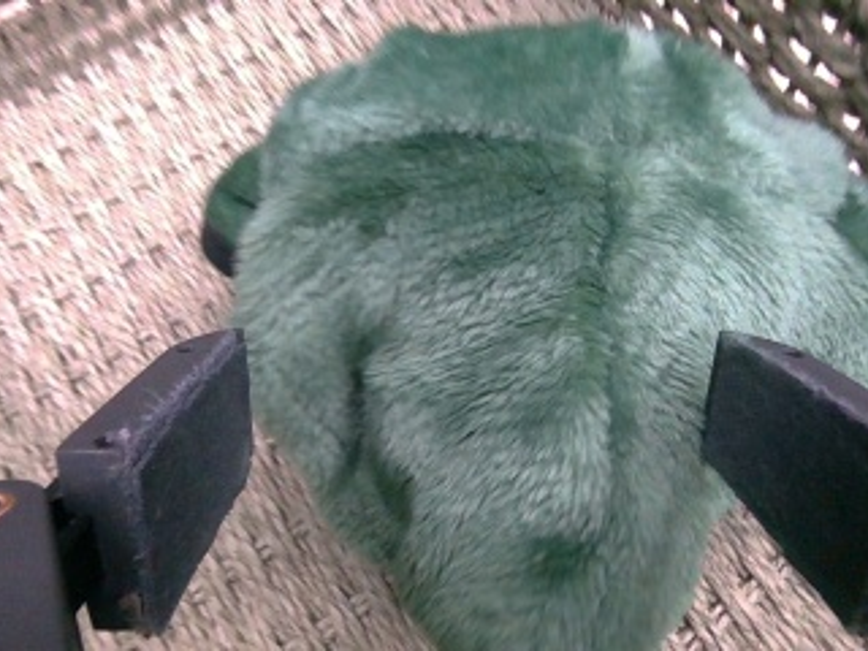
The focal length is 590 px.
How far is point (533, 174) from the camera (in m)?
0.113
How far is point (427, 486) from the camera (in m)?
0.107
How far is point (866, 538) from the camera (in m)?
0.065
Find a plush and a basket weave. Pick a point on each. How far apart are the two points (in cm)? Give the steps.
Plush: pixel (527, 202), depth: about 11.3 cm
Basket weave: pixel (55, 115), depth: about 20.8 cm
Offset across the image: about 16.0 cm
Depth offset = 20.8 - 11.3 = 9.5 cm
Straight-line distance = sqrt(offset across the image^2 + depth offset^2) = sqrt(16.0^2 + 9.5^2) = 18.6 cm
